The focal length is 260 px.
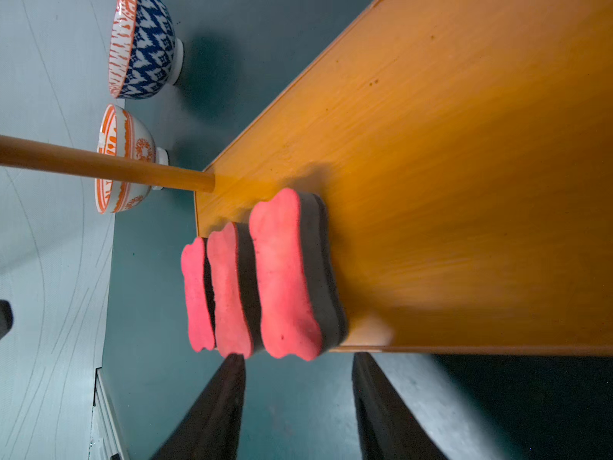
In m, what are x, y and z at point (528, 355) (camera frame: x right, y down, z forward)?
(0.068, 0.036, 0.085)

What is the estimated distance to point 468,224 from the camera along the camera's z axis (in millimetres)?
93

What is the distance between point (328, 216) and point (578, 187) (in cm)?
8.3

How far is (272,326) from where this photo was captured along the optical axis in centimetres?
11.6

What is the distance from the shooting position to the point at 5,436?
424mm

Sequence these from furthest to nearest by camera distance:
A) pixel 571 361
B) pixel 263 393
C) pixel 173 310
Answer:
pixel 173 310 > pixel 263 393 > pixel 571 361

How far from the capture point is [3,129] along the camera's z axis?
37.5 centimetres

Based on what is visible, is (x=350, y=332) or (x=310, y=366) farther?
(x=310, y=366)

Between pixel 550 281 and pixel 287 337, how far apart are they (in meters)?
0.09

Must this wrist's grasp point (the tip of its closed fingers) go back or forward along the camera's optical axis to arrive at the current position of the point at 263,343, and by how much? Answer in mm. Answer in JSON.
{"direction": "forward", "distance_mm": 34}

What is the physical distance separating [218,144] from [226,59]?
0.233 feet

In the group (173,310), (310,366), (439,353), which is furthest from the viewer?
(173,310)

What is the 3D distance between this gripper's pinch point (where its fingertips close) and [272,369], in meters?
0.08

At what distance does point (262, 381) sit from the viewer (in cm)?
16.7

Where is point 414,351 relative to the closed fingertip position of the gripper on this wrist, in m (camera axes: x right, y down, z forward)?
(0.043, -0.006, 0.007)

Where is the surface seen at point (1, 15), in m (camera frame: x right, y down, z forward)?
(-0.475, -0.311, 0.361)

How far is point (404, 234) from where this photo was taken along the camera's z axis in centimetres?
10.6

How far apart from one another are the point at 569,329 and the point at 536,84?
0.07m

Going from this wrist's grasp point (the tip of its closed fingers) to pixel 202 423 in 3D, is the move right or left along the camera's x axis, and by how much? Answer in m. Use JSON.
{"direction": "left", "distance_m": 0.024}

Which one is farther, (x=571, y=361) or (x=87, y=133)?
(x=87, y=133)

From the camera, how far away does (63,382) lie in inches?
18.52

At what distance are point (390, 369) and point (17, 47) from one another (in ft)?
2.15

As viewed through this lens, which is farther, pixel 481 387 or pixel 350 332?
pixel 350 332

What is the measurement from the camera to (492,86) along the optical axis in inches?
3.54

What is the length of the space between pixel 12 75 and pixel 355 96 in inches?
22.92

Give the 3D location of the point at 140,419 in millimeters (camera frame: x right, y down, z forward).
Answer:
(-212, 224, 316)

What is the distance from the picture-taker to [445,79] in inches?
3.91
